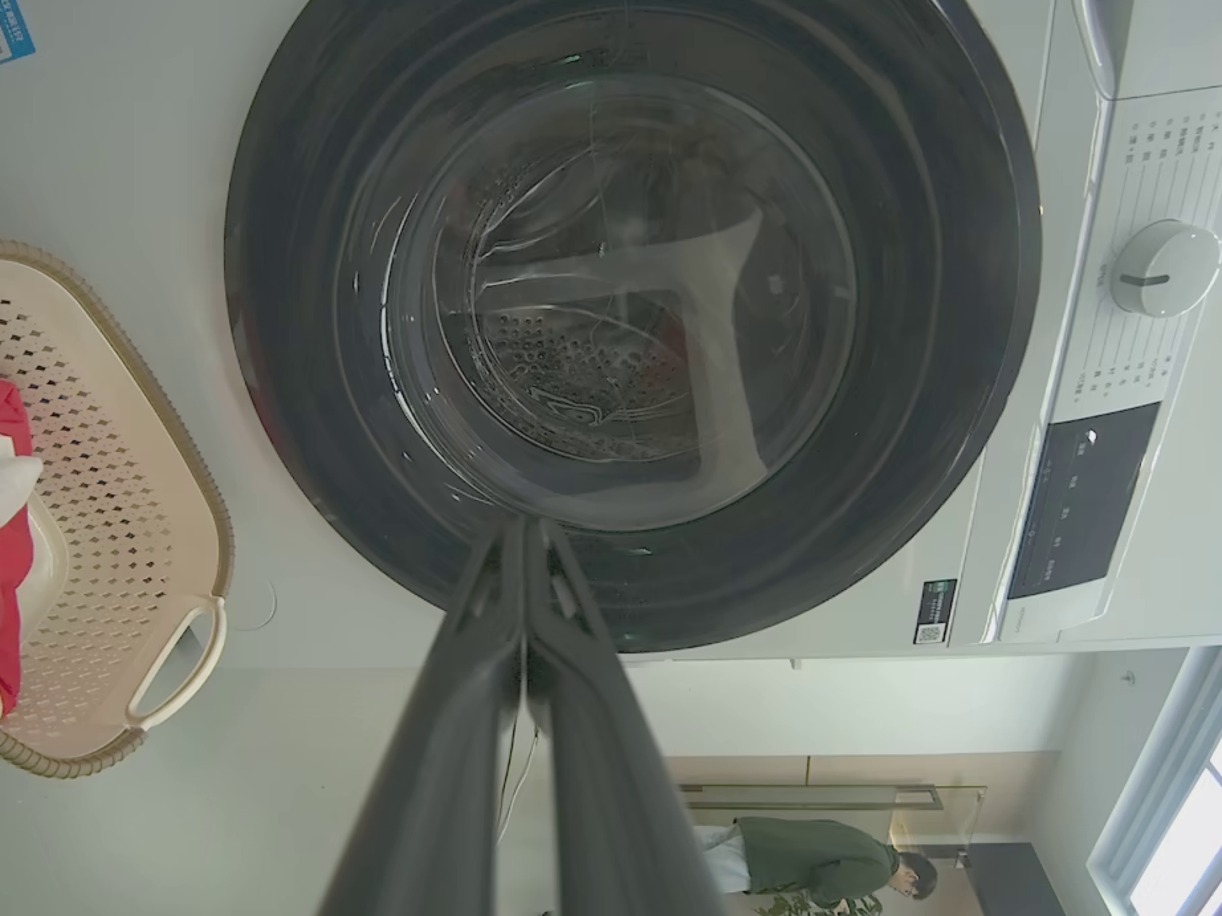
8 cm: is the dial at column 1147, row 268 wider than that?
No.

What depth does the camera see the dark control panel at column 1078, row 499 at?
The depth is 39.3 cm.

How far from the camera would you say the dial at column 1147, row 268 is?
I'd estimate 32.0 cm.

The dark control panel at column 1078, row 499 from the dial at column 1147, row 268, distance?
Best guess: 14.6 cm.

